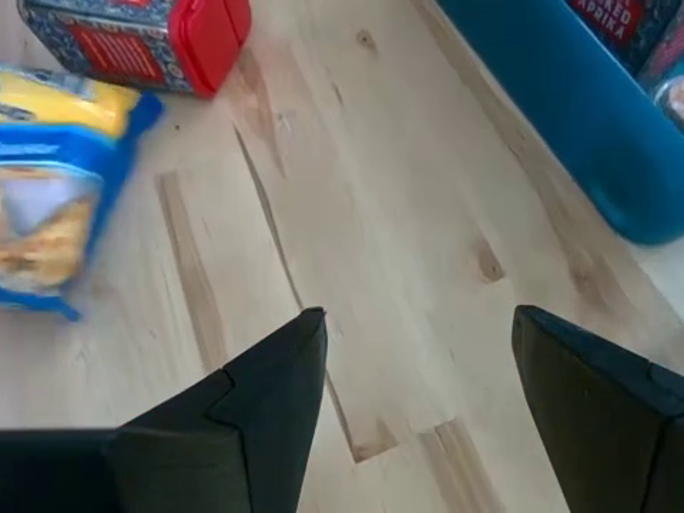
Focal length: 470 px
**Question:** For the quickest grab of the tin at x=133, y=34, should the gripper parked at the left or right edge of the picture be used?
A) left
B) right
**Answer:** A

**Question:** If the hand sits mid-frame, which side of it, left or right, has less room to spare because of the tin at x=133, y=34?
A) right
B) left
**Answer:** B

